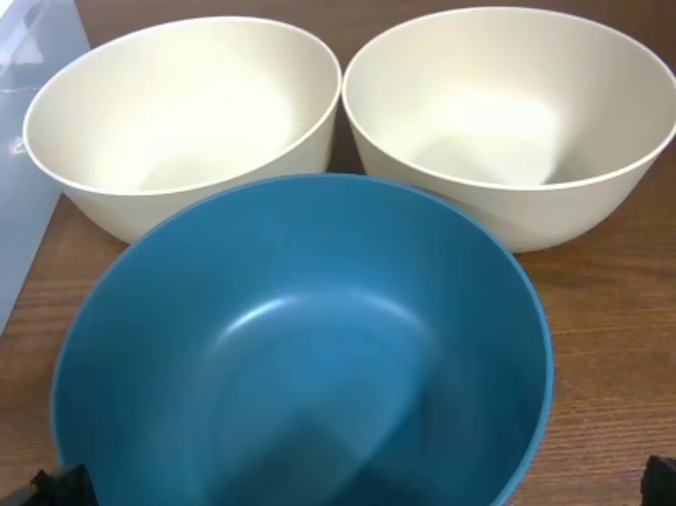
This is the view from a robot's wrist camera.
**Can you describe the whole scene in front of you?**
A blue bowl sits in front of two cream-coloured bowls on a brown wood-grain surface, and all three are empty. Part of a translucent, pale bluish object shows at the left edge. Dark gripper tips poke in at the bottom corners.

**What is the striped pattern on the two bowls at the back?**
They have no stripes; they're plain cream.

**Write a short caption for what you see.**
Three empty bowls, one blue and two cream, sit together on a brown wood-grain surface.

**you're the gripper. is the blue bowl at <301, 372> less than 20 centimeters from your fingertips?**
yes

